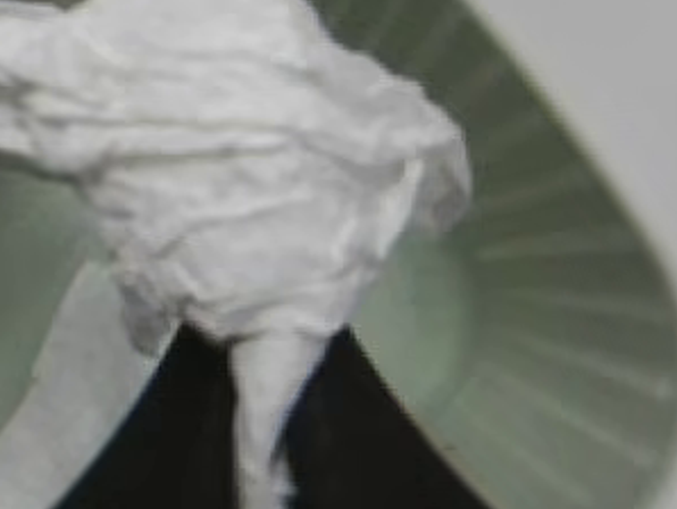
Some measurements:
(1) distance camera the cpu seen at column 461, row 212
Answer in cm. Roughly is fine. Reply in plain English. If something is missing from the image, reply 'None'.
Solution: None
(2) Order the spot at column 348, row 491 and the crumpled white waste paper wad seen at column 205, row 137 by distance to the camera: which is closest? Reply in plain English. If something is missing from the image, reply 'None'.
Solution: The spot at column 348, row 491 is closest.
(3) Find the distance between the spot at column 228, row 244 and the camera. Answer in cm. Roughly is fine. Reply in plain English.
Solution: 11 cm or so.
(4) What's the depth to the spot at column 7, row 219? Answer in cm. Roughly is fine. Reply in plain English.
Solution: About 30 cm.
